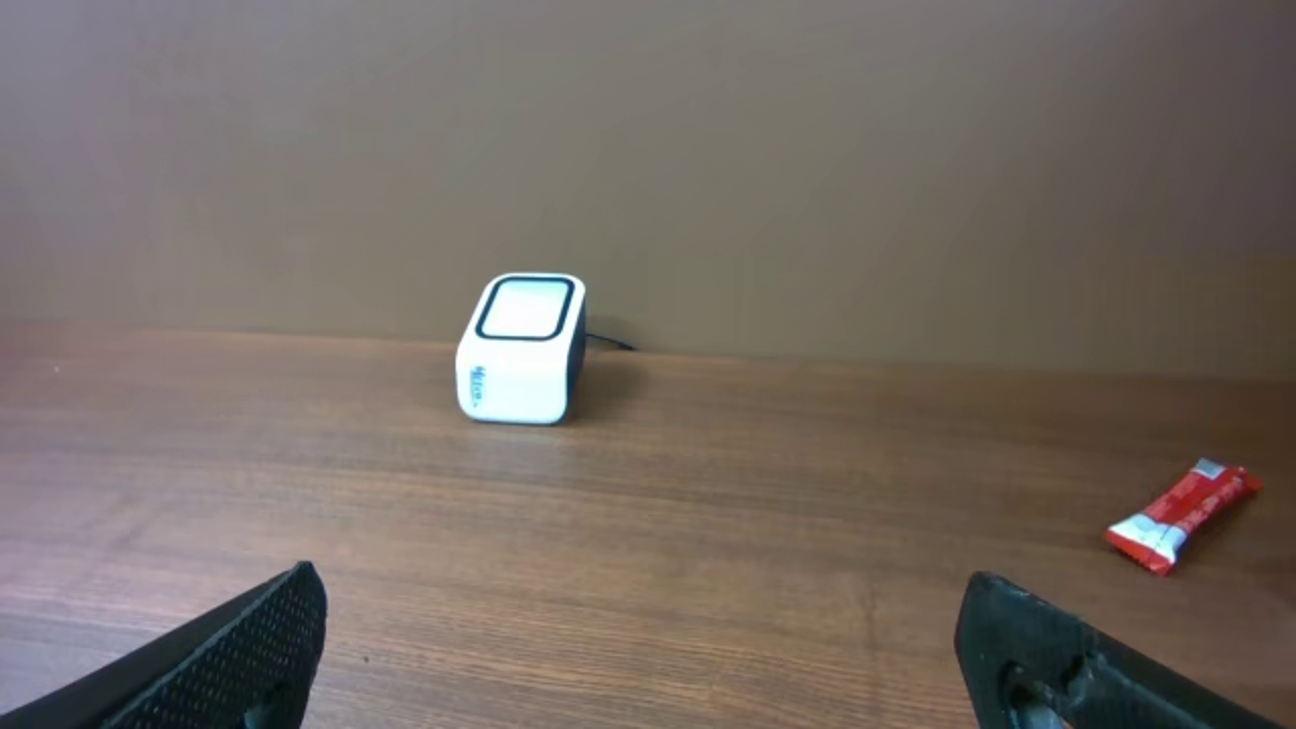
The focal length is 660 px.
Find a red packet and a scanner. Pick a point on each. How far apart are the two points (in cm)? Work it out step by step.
Red packet: at (1183, 515), depth ≈ 39.0 cm
Scanner: at (523, 351), depth ≈ 50.5 cm
Offset in the image plane ≈ 42.7 cm
Depth offset = 50.5 - 39.0 = 11.5 cm
Straight-line distance = sqrt(offset in the image plane^2 + depth offset^2) = sqrt(42.7^2 + 11.5^2) = 44.2 cm
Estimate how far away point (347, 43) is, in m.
0.568
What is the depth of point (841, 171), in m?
0.553
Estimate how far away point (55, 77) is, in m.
0.623
